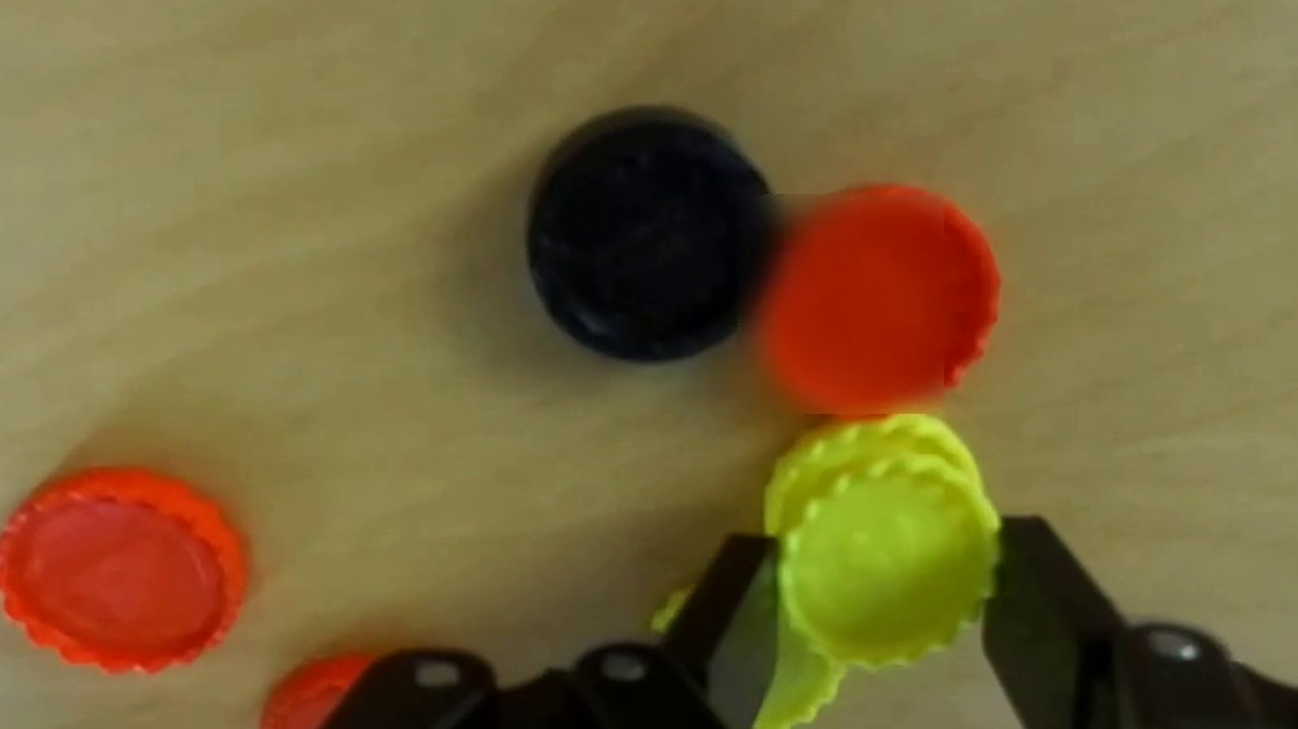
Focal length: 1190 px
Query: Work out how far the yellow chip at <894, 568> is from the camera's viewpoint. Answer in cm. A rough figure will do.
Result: about 17 centimeters
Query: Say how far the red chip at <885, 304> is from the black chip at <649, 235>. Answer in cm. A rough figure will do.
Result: about 3 centimeters
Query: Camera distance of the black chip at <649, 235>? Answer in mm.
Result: about 148 millimeters
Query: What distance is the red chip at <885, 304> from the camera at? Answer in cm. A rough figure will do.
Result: about 16 centimeters
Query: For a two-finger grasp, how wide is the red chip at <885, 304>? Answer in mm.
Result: about 32 millimeters
